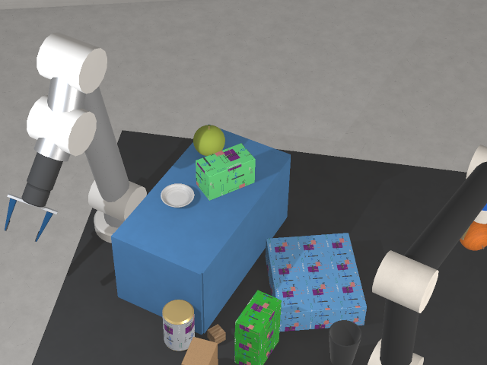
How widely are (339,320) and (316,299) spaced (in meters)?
0.077

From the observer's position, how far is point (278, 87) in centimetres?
458.5

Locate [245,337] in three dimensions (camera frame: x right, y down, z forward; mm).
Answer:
(4, 351, 2282)

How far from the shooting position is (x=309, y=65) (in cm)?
470.9

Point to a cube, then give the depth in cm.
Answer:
(216, 334), 239.2 cm

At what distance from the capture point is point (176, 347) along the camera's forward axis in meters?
2.379

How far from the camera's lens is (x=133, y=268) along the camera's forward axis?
7.846 ft

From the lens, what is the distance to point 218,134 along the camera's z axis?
251.4cm

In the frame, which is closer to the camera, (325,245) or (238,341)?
(238,341)

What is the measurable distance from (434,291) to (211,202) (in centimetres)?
61.0

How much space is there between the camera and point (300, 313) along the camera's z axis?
7.865 feet

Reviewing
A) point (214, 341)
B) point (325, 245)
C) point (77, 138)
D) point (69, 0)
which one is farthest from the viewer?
point (69, 0)

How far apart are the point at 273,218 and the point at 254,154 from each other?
0.584 ft

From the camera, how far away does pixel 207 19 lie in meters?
4.961

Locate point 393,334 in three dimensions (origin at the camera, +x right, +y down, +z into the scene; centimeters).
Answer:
(30.5, 31.0, 204.4)

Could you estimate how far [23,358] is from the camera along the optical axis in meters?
3.499

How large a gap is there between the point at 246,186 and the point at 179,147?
1.583 ft
